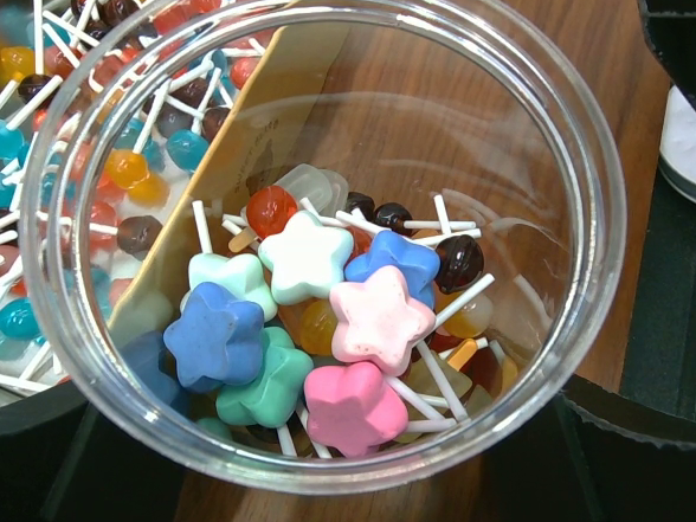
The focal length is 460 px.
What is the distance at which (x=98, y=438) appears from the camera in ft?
0.29

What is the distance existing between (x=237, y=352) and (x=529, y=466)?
6.9 cm

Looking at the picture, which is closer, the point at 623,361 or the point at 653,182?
the point at 623,361

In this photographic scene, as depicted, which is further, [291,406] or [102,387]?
[291,406]

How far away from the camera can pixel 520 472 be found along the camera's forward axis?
106mm

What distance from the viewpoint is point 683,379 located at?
0.15 meters

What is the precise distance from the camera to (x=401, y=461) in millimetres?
75

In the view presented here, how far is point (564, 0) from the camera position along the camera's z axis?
20.5 cm

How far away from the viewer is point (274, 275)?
4.29 inches

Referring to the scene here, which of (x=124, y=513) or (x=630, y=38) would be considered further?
(x=630, y=38)

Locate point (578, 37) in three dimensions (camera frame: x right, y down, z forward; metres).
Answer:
(0.102, -0.099, 0.197)

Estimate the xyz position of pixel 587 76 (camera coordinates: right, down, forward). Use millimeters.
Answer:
(102, -78, 189)

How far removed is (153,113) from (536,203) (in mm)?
136

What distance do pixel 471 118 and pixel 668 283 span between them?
0.319 feet

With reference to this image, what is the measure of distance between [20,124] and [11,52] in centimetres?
3.3

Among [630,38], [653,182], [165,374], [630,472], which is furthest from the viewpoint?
[630,38]

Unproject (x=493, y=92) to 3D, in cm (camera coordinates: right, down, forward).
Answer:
(5.8, -6.7, 18.0)

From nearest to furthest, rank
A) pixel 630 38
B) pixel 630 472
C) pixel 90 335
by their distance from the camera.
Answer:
1. pixel 630 472
2. pixel 90 335
3. pixel 630 38

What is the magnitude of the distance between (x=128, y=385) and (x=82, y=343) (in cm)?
1.1

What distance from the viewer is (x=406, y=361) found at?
98 mm

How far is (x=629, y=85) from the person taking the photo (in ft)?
0.62

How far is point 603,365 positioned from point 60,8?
249 mm

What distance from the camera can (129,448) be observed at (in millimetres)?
98
